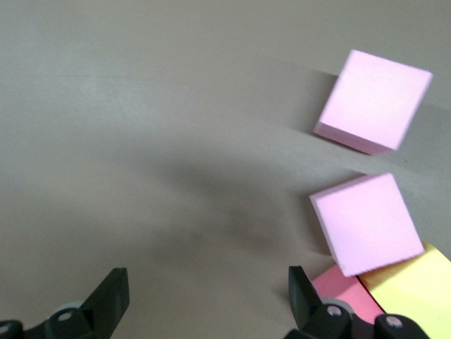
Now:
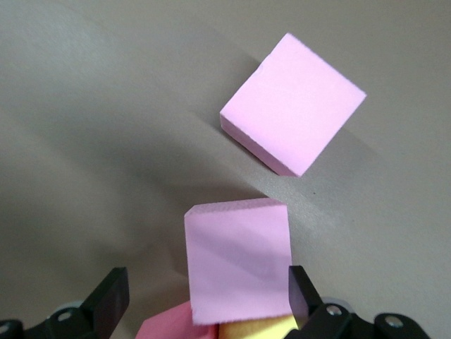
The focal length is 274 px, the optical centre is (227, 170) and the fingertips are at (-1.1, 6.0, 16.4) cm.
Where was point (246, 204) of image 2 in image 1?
[359, 180]
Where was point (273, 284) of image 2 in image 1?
[399, 235]
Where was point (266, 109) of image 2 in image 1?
[354, 108]
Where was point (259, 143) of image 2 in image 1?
[355, 134]
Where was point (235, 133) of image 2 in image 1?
[330, 133]
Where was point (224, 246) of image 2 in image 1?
[351, 215]
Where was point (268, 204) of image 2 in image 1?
[377, 175]
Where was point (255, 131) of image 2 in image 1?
[350, 126]
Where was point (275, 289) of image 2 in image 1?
[401, 238]
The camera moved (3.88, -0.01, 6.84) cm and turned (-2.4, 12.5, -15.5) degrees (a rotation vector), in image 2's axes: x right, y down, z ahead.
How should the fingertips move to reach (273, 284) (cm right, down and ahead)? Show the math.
In image 1: (399, 235)
Lens distortion: small
With the camera's turn undone = (399, 235) rotated by (2.4, -12.5, 15.5) degrees = (305, 249)
Shift in y = 249 - 284 = -35 px
Pixels from centre = 249 - 170 = 79 px
Depth = (focal length * move down - pixels from centre * move ahead) / shift = (274 * (-0.01) - 79 * 6.84) / (-35) = (-2.74 - 540.36) / (-35) = -543.1 / (-35) = 15.5 cm
Right of the camera = (x - centre x) * depth / focal length = (273 - 227) * 15.5 / 274 = 2.6 cm
Down from the camera = (y - centre y) * depth / focal length = (284 - 170) * 15.5 / 274 = 6.4 cm
From the fingertips = (right, down, depth) - fingertips = (2.6, 6.4, 15.5) - (-1.1, 6.0, 16.4) = (3.7, 0.4, -0.9) cm
Is that point where the fingertips would close? maybe
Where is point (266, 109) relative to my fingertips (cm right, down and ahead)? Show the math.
In image 1: (354, 108)
Lens distortion: small
With the camera's turn undone = (354, 108) rotated by (2.4, -12.5, 15.5) degrees = (301, 127)
Shift in x = 301 - 266 = 35 px
Pixels from centre = 301 - 227 = 74 px
Depth = (focal length * move right - pixels from centre * move ahead) / shift = (274 * 3.88 - 74 * 6.84) / 35 = (1063.12 - 506.16) / 35 = 556.96 / 35 = 15.9 cm
Right of the camera = (x - centre x) * depth / focal length = (266 - 227) * 15.9 / 274 = 2.3 cm
Down from the camera = (y - centre y) * depth / focal length = (109 - 170) * 15.9 / 274 = -3.5 cm
From the fingertips = (right, down, depth) - fingertips = (2.3, -3.5, 15.9) - (-1.1, 6.0, 16.4) = (3.4, -9.5, -0.5) cm
Is that point where the fingertips would close? no
